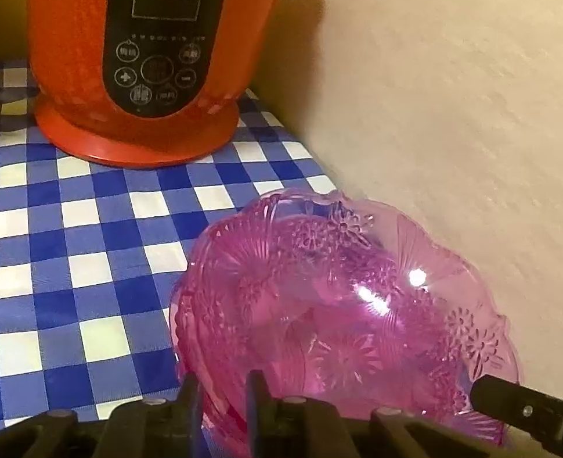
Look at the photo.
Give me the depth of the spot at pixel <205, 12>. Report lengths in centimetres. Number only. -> 26.4
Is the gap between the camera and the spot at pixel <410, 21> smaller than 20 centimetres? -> no
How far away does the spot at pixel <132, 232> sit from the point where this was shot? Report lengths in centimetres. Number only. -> 30.4
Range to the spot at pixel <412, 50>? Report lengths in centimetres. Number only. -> 32.0
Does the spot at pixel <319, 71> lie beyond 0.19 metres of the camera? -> yes
